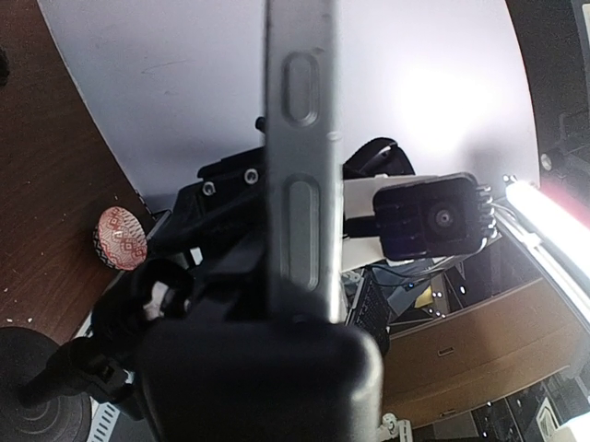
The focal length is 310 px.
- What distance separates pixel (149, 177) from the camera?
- Approximately 69 cm.
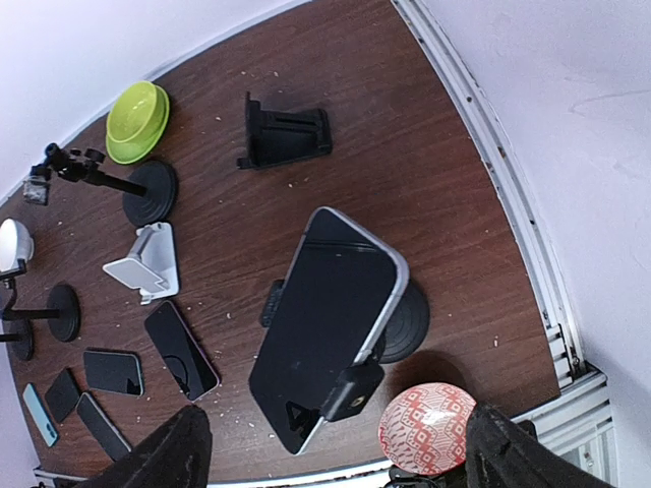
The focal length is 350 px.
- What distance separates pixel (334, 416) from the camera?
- Approximately 16 cm.
